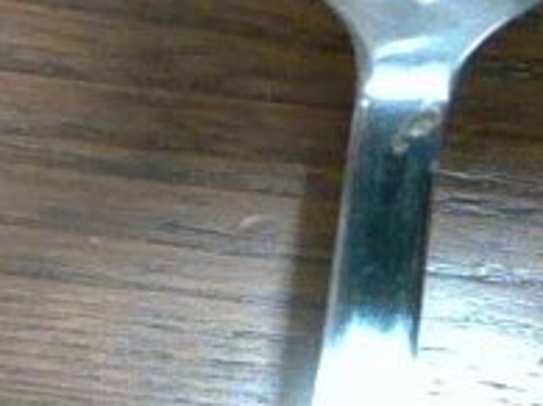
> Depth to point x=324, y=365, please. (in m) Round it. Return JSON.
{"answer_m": 0.09}
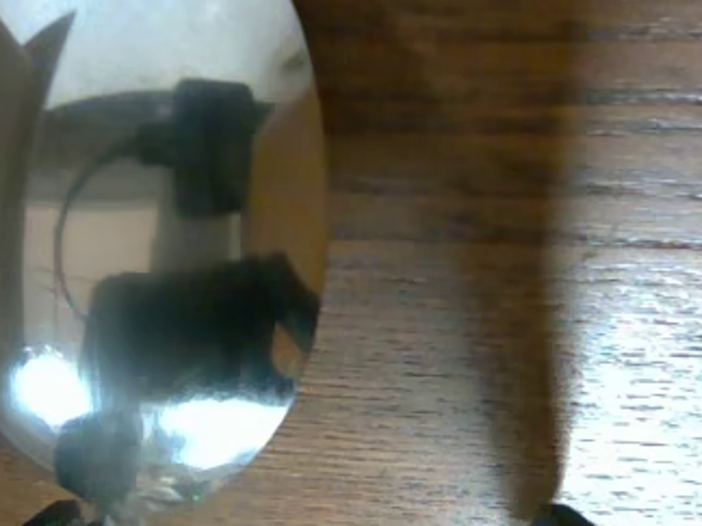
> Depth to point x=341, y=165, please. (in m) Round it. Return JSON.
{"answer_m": 0.07}
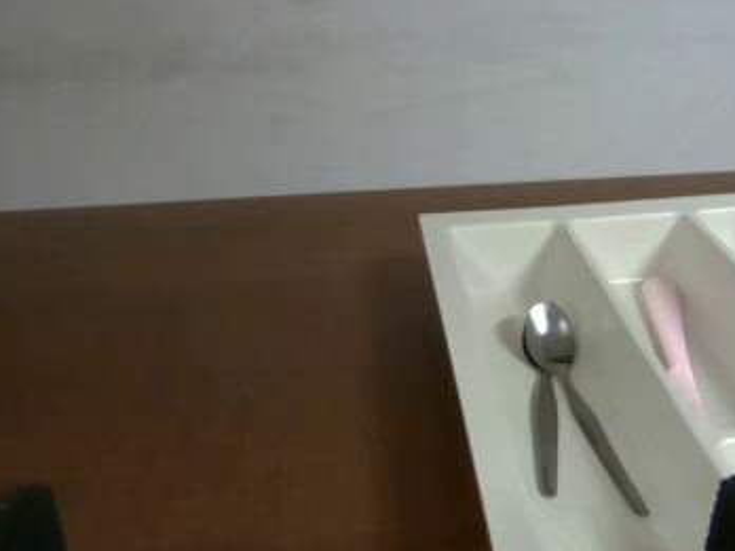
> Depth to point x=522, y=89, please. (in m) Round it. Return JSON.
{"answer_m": 0.58}
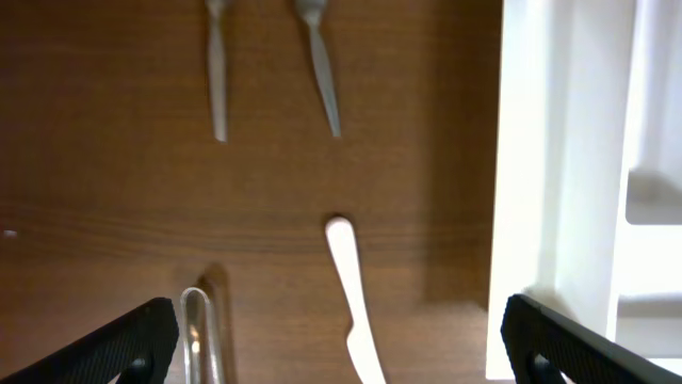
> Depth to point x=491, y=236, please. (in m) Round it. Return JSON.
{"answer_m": 0.30}
